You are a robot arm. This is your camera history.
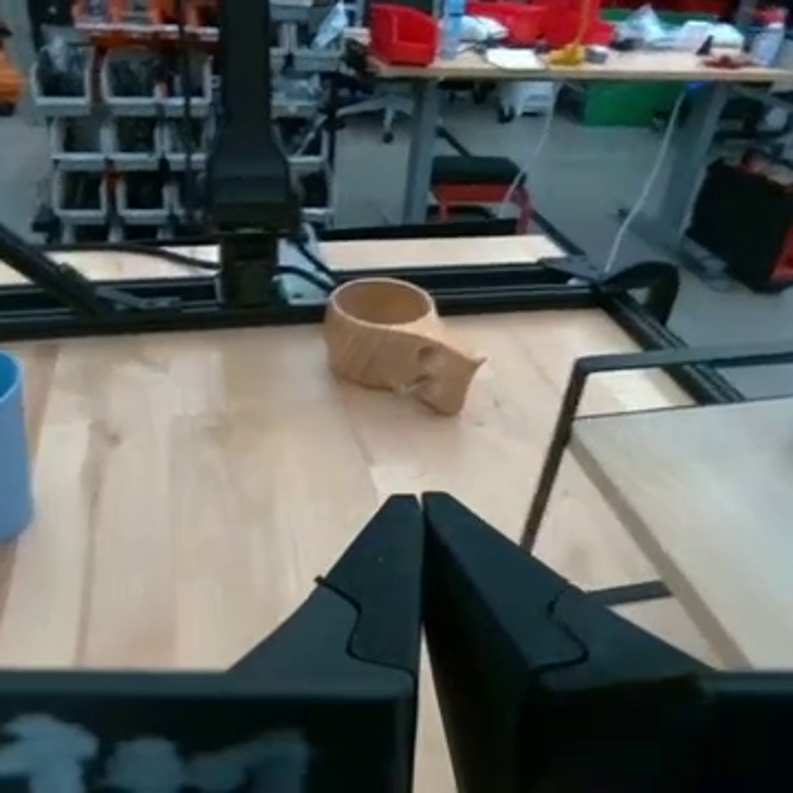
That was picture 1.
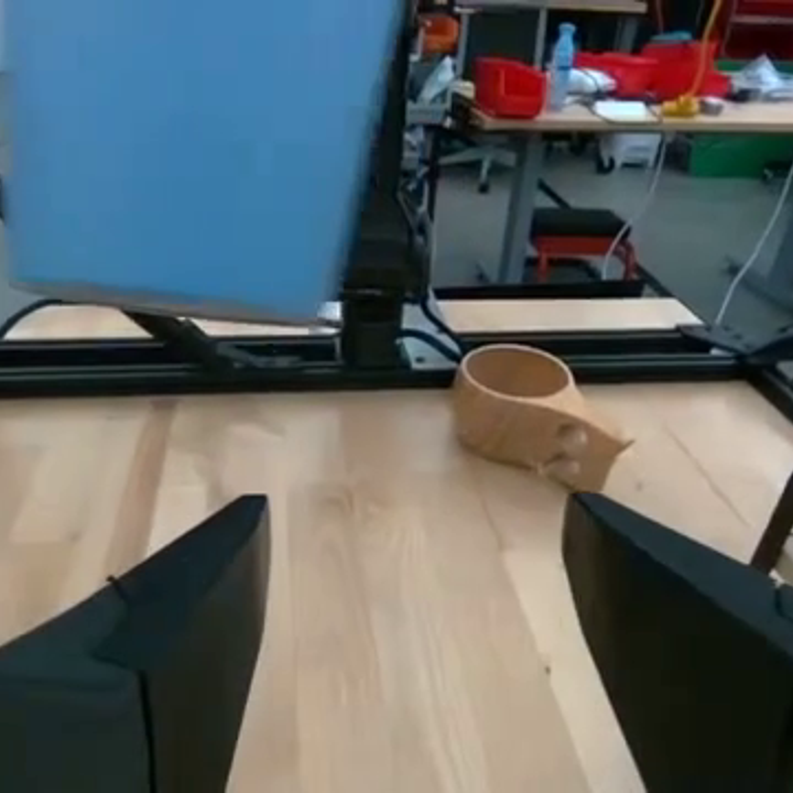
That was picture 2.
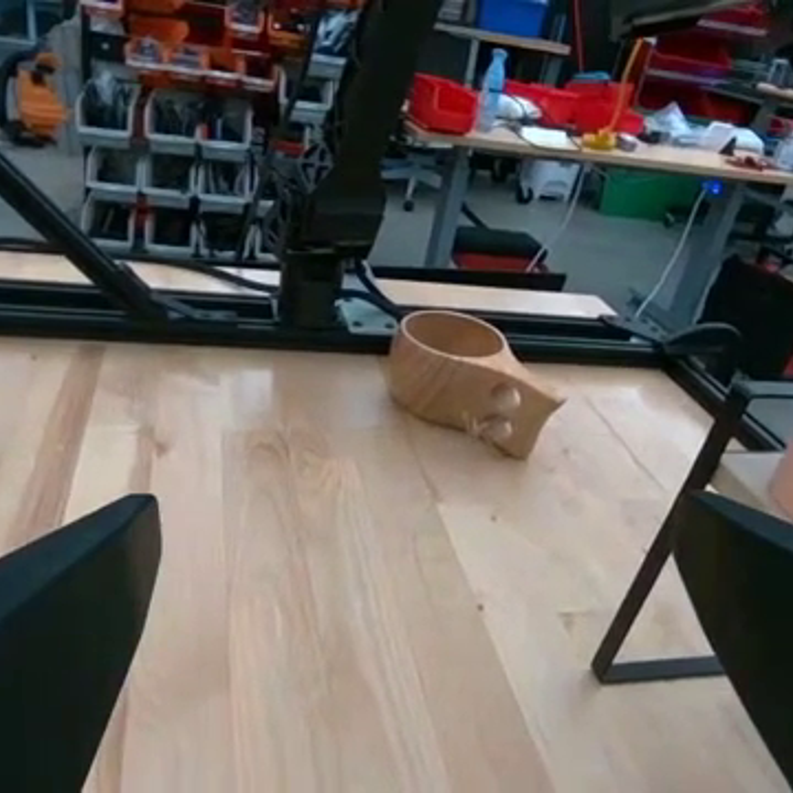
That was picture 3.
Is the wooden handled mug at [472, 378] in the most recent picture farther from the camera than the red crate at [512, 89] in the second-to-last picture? no
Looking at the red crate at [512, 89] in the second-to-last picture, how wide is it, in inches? approximately 8.6 inches
